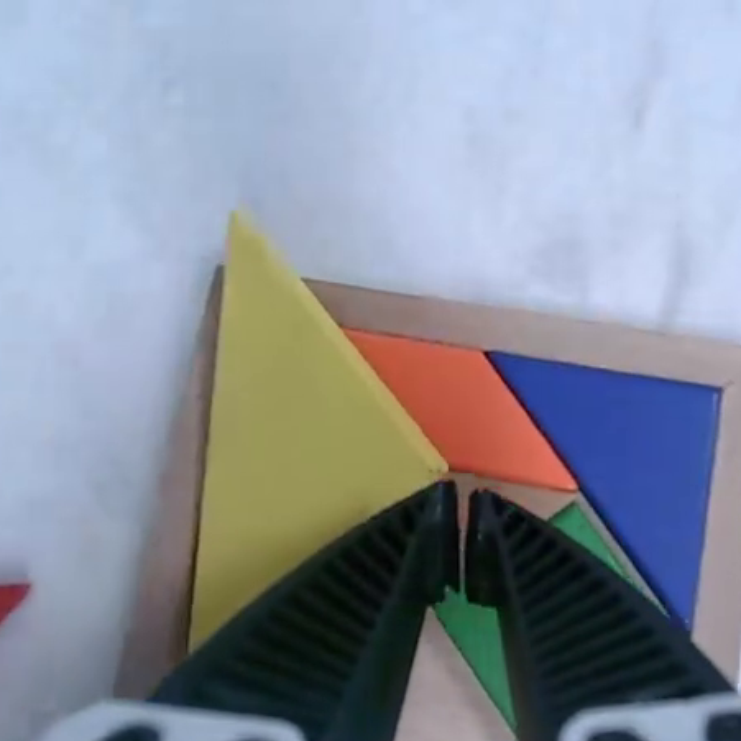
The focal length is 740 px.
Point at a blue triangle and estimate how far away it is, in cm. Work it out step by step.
Location: (621, 444)
Edges: (585, 494), (720, 399)
Size in the image = √((720 - 585)² + (494 - 399)²) = 165 px
Physical size ≈ 3.4 cm
Distance from the camera = focal length × physical size / size in the image = 740 × 3.4 / 165 = 15.2 cm
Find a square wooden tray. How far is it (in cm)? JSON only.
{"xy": [740, 511], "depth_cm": 15.2}
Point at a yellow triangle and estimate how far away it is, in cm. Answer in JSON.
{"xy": [286, 444], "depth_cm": 15.5}
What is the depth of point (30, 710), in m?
0.16
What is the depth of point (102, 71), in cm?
18.8
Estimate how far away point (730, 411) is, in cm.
15.4
